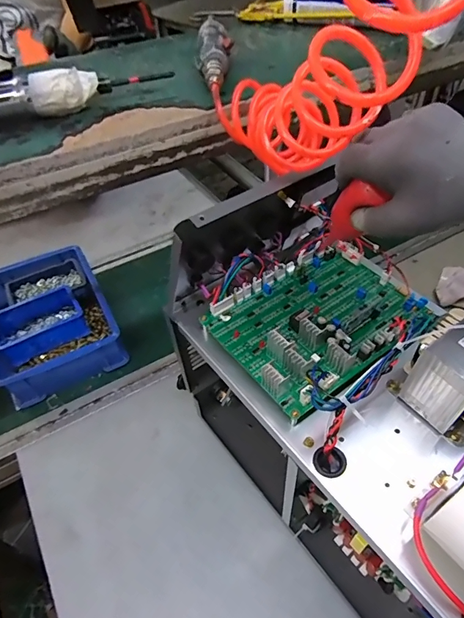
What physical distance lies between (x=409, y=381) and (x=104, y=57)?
2.104 ft

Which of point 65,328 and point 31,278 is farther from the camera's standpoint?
point 31,278

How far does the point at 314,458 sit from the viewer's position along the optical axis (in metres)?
0.350

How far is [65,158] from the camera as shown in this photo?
0.461 m

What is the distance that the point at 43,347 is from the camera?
0.723 meters

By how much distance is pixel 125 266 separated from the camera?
936 millimetres

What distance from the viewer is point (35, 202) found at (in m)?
0.475

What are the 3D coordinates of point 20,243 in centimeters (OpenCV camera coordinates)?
(-52.2, -15.7, 104.0)

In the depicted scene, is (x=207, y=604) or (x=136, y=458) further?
(x=136, y=458)

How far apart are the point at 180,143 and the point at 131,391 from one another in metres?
0.415

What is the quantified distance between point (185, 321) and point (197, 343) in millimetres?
35

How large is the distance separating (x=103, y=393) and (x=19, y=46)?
0.728 meters

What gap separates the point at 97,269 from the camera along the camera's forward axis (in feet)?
3.088

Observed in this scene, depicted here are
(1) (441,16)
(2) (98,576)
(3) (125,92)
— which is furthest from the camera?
(3) (125,92)

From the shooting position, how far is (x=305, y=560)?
506mm

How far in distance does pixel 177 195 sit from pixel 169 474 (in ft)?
2.554

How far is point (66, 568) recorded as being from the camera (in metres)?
0.504

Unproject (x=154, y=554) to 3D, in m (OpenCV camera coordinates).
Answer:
(-0.104, 0.333, 0.519)

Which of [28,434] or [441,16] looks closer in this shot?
[441,16]

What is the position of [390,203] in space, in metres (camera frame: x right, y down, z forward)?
(0.123, -0.080, 0.308)

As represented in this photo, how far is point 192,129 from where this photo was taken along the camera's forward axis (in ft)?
1.677

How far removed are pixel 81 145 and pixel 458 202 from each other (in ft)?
1.265

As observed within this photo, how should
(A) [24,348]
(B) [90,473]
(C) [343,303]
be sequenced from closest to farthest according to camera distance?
(C) [343,303] → (B) [90,473] → (A) [24,348]
